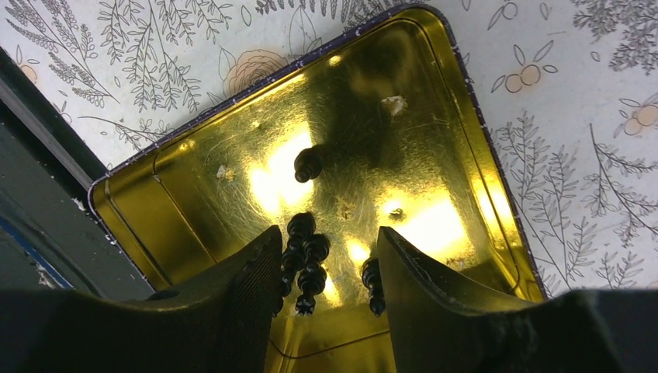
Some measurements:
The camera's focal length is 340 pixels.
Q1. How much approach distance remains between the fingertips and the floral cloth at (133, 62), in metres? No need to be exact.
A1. Looks like 0.09 m.

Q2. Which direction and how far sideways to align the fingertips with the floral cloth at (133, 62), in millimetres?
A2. It's 108 mm to the left.

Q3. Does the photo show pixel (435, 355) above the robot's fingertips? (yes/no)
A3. No.

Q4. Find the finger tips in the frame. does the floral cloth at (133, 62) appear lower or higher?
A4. In the frame, the floral cloth at (133, 62) appears higher than the finger tips.

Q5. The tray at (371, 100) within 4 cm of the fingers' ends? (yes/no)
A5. No.

